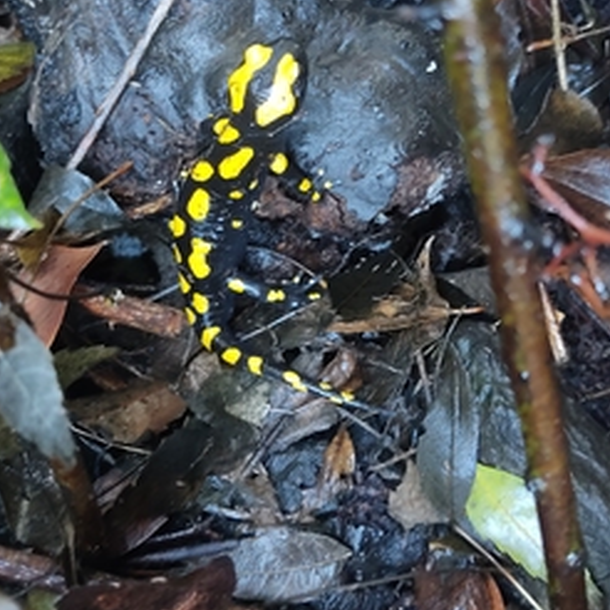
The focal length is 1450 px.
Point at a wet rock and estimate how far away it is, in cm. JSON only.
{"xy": [194, 63], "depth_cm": 57.5}
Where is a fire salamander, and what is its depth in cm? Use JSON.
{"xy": [231, 202], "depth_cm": 61.6}
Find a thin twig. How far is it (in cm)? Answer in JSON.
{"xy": [159, 11], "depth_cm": 56.2}
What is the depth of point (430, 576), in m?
0.499
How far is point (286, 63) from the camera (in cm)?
56.9
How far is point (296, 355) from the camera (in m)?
0.555
